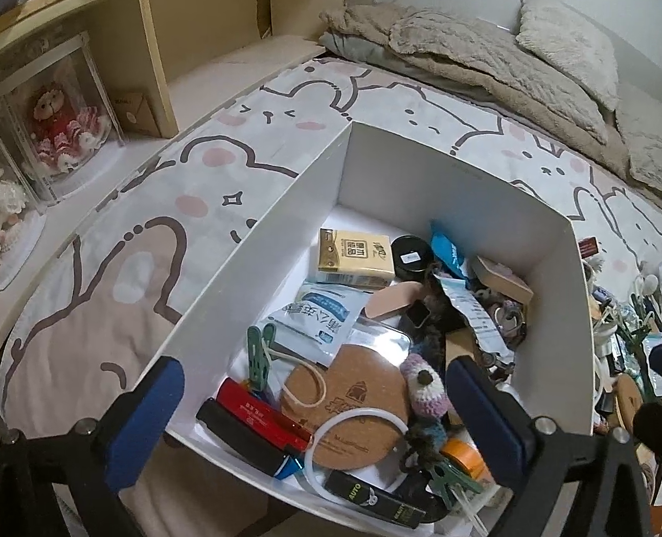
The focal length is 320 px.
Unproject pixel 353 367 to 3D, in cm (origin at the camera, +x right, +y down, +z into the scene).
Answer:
(1.7, 7.4, 22.8)

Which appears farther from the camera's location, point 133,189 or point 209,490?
point 133,189

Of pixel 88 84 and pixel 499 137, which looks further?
pixel 499 137

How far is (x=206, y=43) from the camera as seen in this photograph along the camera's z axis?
62.1 cm

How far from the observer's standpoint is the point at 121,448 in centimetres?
6.0

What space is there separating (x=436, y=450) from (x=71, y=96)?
1.977 feet

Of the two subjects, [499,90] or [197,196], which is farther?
[499,90]

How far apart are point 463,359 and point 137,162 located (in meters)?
0.46

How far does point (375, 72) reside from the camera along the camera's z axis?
0.67 meters

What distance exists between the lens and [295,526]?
17.7cm

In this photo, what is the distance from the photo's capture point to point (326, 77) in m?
0.62

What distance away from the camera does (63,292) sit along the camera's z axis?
259 mm

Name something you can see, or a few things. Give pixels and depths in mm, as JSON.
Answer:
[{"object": "yellow tissue pack", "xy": [356, 251], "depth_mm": 308}, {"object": "red case", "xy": [259, 414], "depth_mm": 205}, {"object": "beige blanket", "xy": [469, 52], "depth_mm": 604}, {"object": "cork coaster", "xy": [346, 404], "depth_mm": 215}, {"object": "white box", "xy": [259, 246], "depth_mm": 206}]

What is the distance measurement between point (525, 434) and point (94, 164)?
20.96 inches

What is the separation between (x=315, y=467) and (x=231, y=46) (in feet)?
3.22

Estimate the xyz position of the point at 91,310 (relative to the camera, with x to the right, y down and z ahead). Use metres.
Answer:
(-0.249, 0.044, 0.256)

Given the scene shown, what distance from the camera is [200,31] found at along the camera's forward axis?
584 millimetres

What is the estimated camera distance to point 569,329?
8.32 inches
